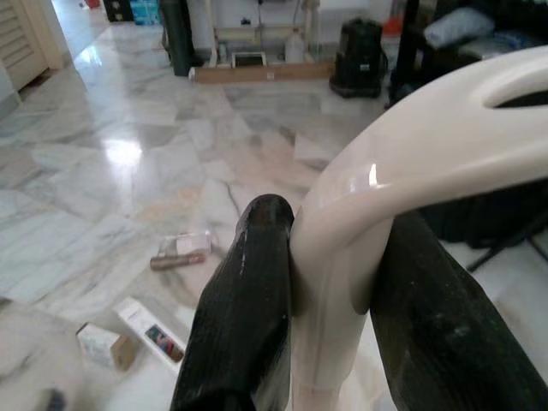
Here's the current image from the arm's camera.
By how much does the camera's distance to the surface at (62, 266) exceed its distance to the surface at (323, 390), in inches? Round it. 37 inches.
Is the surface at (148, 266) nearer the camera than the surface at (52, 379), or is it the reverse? The surface at (52, 379).
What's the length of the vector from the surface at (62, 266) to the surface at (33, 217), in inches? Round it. 12 inches.
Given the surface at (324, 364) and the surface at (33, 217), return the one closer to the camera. The surface at (324, 364).
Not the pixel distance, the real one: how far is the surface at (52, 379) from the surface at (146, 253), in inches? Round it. 16 inches.
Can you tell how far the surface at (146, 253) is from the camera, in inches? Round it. 43 inches.
